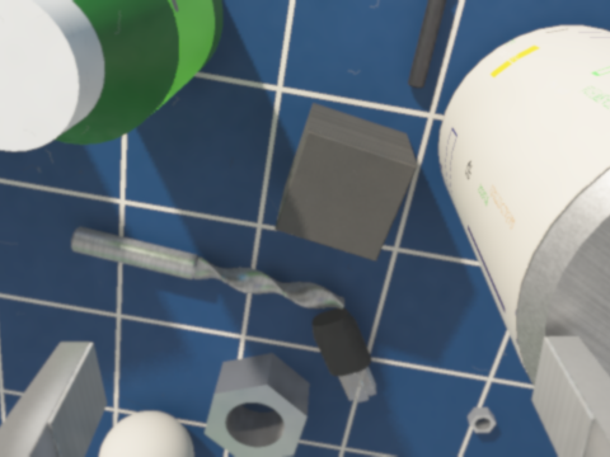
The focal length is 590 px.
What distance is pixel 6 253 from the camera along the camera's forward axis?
23.8 centimetres

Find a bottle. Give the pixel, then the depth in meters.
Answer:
(59, 65), 0.105 meters

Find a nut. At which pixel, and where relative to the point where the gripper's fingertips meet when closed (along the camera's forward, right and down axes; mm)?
(254, 425), offset (148, -24, 60)

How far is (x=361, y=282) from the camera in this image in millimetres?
235

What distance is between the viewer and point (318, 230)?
7.40 inches

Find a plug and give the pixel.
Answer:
(345,352)

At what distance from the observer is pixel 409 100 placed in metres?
0.203

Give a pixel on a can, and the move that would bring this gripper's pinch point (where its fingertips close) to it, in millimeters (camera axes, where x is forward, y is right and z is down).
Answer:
(592, 208), offset (-11, 46, -30)

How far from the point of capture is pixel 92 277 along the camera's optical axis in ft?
0.791

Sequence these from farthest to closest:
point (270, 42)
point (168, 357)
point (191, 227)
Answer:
point (168, 357) > point (191, 227) > point (270, 42)

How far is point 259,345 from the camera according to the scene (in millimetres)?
251

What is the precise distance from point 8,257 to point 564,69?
21.2 cm

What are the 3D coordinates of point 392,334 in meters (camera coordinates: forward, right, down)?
(0.245, 0.036, 0.044)

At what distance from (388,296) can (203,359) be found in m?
0.085

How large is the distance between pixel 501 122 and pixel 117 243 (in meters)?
0.146

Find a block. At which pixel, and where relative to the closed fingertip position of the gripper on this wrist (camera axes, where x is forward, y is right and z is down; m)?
[346,183], offset (0.069, 0.010, -0.041)

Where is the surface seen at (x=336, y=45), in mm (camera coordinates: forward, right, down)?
(196, 10, -61)

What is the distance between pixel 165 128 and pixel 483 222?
0.398 ft

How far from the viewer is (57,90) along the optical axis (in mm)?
107

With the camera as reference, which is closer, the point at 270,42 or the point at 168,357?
the point at 270,42

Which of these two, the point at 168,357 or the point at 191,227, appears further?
the point at 168,357

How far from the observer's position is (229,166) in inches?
8.54
